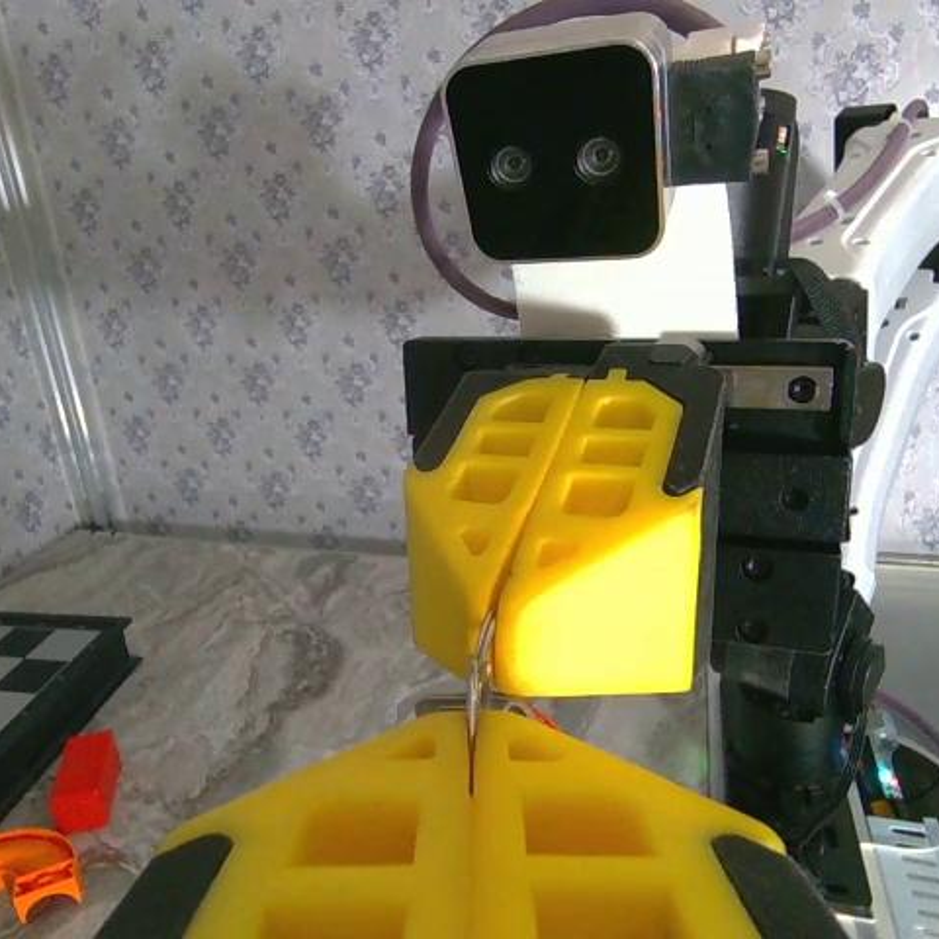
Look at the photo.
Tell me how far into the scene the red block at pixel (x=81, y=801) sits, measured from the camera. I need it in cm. 47.5 cm.
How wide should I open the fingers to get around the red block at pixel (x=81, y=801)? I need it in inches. 1.4 in.
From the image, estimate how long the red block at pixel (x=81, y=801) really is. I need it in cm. 6.5 cm.
